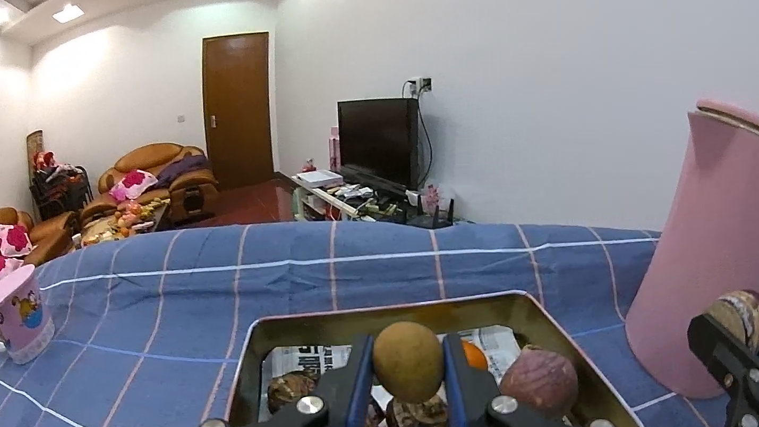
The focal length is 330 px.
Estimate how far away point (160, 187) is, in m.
2.51
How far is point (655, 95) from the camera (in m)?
0.65
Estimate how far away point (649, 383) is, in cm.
19.4
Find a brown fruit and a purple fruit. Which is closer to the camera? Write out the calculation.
Brown fruit: pixel (406, 352), depth ≈ 10.3 cm
Purple fruit: pixel (542, 379), depth ≈ 15.5 cm
Depths: 10.3 < 15.5
Closer: brown fruit
